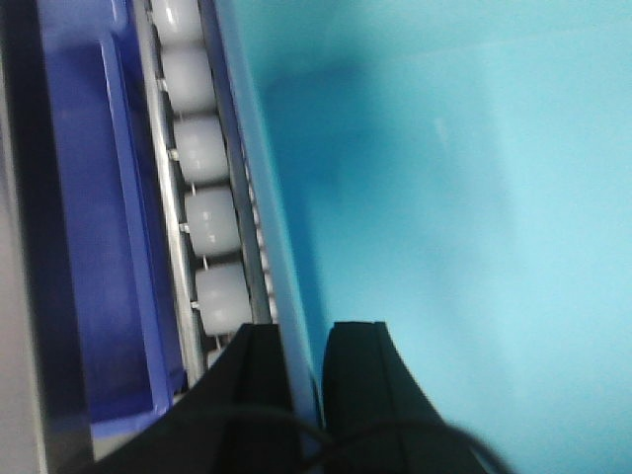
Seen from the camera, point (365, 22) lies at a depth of 20 cm.
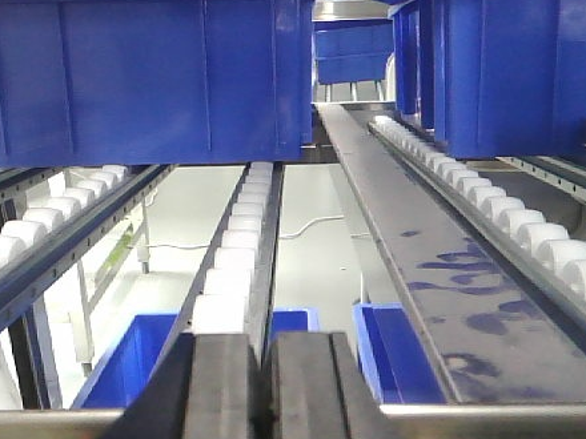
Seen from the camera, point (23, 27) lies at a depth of 61 cm.
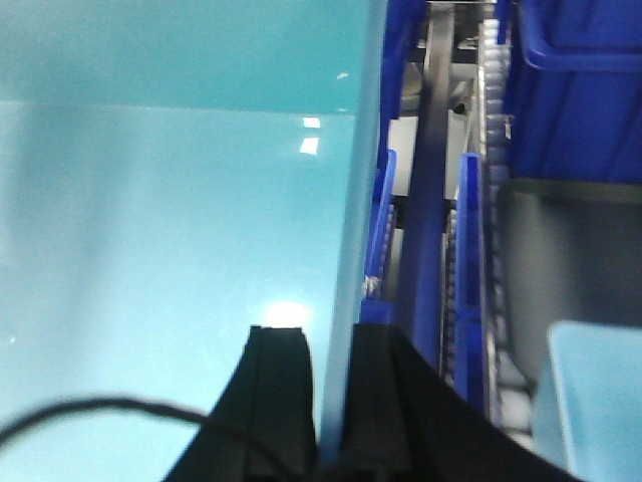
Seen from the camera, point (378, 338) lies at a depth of 11 cm.
